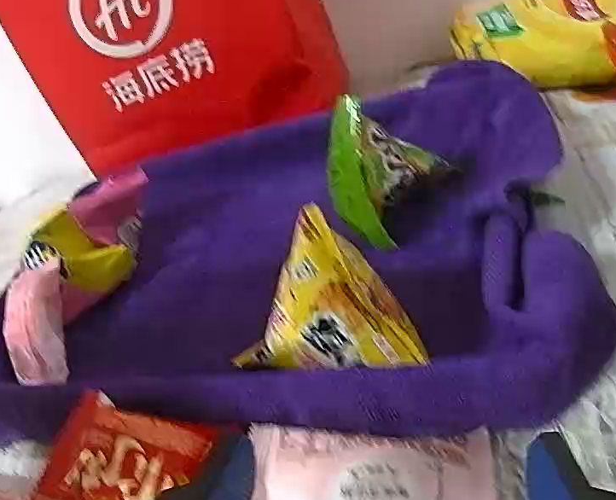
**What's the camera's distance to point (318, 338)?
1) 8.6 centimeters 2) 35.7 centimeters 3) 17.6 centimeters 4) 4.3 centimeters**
3)

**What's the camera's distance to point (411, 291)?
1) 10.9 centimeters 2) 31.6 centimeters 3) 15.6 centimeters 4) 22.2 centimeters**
4)

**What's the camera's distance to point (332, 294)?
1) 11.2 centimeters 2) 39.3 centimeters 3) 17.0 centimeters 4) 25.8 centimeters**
3)

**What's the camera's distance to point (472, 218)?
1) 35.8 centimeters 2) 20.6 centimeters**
2)

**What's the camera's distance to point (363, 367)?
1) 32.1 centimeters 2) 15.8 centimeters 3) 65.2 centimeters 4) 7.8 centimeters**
2)

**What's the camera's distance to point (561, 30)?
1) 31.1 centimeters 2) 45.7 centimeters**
1)

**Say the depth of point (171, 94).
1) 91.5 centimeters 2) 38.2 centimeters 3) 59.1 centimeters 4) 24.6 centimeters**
2)

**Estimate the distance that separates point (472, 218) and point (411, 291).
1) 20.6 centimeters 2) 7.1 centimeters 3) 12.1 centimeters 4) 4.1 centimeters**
4)

